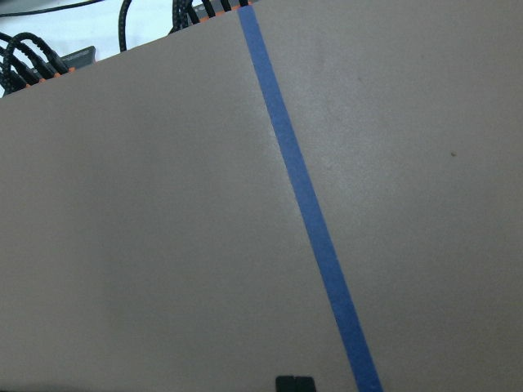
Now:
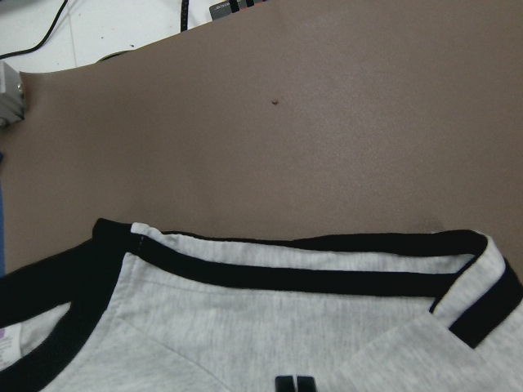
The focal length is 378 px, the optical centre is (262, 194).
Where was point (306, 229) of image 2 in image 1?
out of view
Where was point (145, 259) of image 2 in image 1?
out of view
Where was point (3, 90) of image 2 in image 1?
out of view
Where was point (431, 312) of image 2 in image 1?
out of view
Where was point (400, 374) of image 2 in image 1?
out of view
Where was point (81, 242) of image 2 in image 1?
out of view
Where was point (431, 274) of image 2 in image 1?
out of view
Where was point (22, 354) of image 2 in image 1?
out of view
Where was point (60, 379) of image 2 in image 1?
out of view
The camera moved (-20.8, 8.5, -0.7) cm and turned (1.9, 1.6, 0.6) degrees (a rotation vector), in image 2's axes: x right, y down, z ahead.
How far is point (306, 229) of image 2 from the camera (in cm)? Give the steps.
Match in image 1: out of view, so can't triangulate
Estimated depth: about 20.3 cm
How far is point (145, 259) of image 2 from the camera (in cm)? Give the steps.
Match in image 1: out of view, so can't triangulate
Estimated depth: about 20.2 cm
